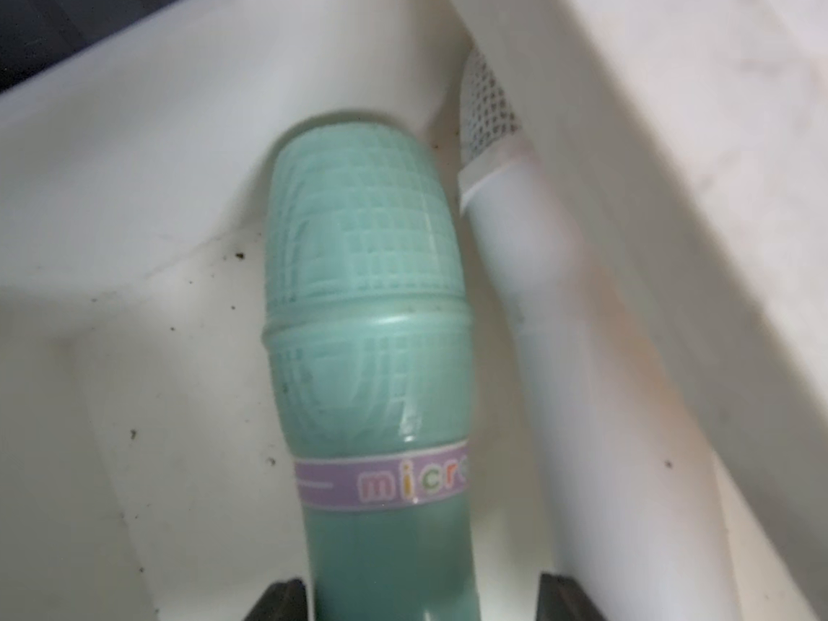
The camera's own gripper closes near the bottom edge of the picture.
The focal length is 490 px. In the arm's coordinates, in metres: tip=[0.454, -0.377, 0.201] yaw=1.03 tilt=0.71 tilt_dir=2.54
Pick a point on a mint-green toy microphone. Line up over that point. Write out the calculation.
Mint-green toy microphone: pixel (369, 316)
Going straight down, the gripper lands at: (416, 603)
Offset right in the image ~ -0.010 m
Offset up in the image ~ 0.049 m
Image right, in the arm's axes = (cos(yaw), sin(yaw)) = (cos(1.03), sin(1.03)) = (0.515, 0.857)
Image up, in the arm's axes = (-sin(yaw), cos(yaw)) = (-0.857, 0.515)
Move = offset right * image right + offset up * image up = -0.010 * (0.515, 0.857) + 0.049 * (-0.857, 0.515) = (-0.047, 0.017) m
Target = tip + move = (0.454, -0.377) + (-0.047, 0.017) = (0.407, -0.360) m
Length of the move = sqrt((-0.047)**2 + 0.017**2) = 0.050 m
Already lined up (within 0.02 m)? 0.050 >= 0.02, so no
